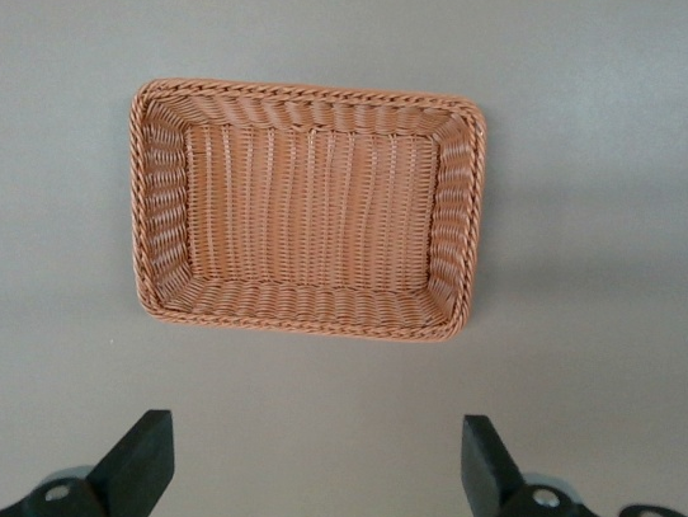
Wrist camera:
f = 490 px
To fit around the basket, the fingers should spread 24.3 cm.
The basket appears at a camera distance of 54.4 cm.
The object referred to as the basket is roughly 34.6 cm long.
